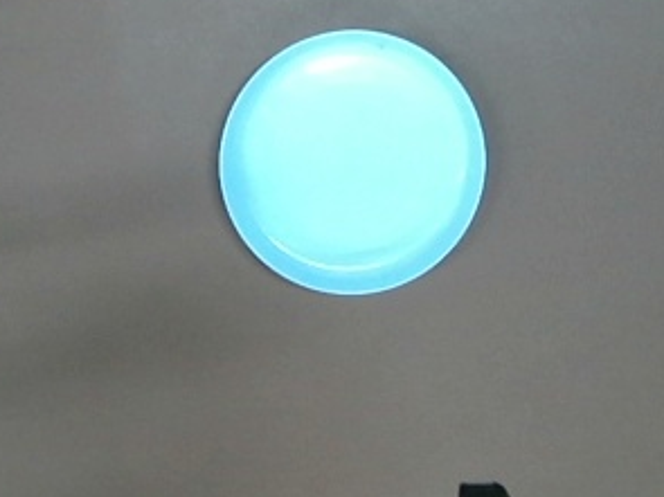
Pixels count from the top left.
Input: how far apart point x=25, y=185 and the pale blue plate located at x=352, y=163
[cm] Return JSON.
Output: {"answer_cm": 23.2}
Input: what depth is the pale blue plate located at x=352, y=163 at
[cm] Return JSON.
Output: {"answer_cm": 61.4}
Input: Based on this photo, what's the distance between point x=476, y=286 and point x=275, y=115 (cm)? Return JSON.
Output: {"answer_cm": 19.0}
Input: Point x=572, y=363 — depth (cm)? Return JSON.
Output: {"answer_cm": 66.1}
